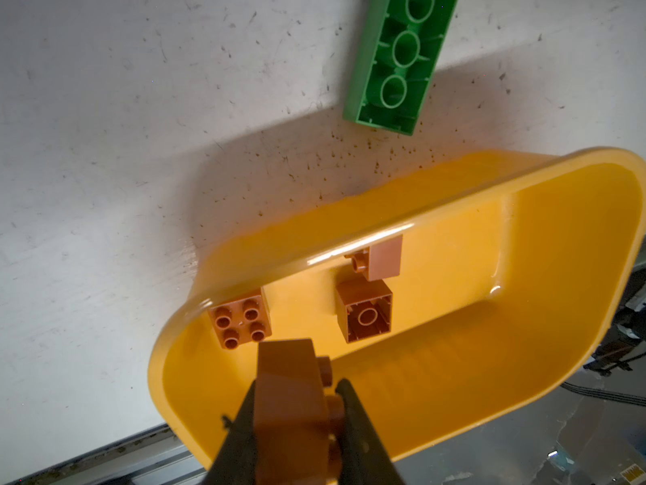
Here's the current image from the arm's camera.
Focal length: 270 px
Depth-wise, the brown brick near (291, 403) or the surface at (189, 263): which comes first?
The brown brick near (291, 403).
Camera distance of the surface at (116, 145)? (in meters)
Roughly 0.121 meters.
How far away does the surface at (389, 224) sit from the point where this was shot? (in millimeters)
Roughly 105 millimeters.
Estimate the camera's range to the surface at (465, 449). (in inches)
Roughly 14.2 inches.
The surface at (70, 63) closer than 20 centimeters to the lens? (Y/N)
Y.
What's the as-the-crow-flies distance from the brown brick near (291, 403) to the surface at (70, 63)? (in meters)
Roughly 0.151 meters.
